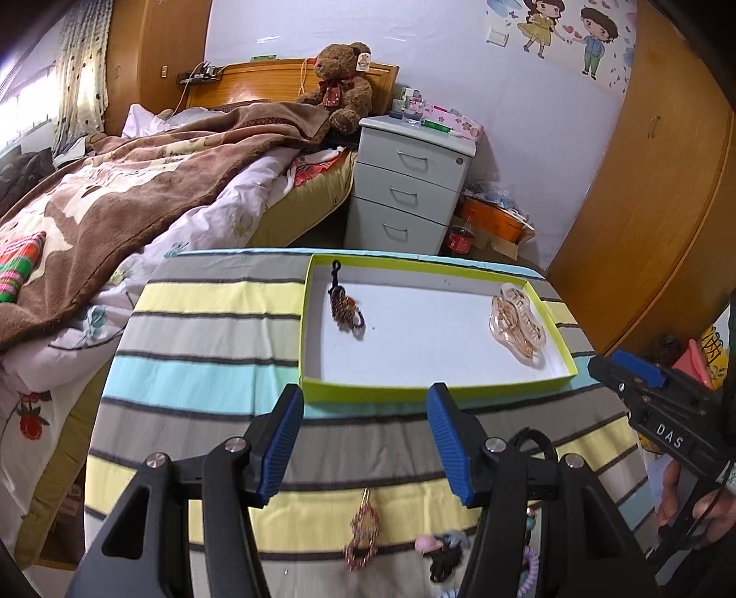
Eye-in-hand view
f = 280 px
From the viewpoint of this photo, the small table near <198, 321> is 23.4 centimeters away.
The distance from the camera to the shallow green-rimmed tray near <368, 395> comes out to 19.7 centimeters.
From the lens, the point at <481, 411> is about 22.2 centimeters away.
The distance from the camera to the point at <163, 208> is 44.6 centimeters.
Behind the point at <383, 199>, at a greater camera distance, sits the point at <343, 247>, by 20.7 centimeters.
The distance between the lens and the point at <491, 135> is 99.5 centimeters.
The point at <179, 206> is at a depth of 46.6 centimeters.
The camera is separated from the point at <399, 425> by 20.4 centimeters.
